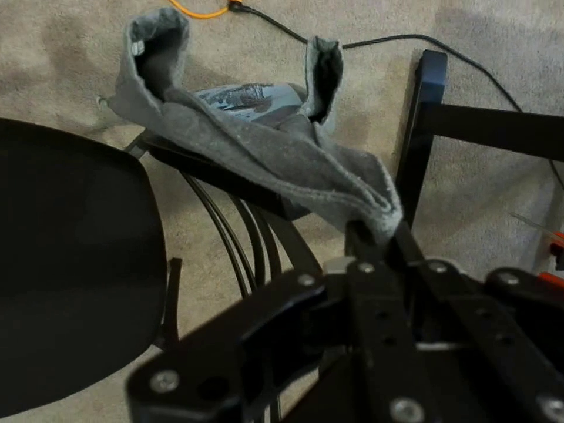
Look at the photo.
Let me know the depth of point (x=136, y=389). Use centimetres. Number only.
8.2
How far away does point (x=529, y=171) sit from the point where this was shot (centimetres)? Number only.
145.3
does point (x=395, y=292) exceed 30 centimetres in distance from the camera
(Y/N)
N.
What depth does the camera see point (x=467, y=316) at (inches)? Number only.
3.7
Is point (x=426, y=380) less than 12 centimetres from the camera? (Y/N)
Y.
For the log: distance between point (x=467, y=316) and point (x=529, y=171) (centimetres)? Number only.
159.2
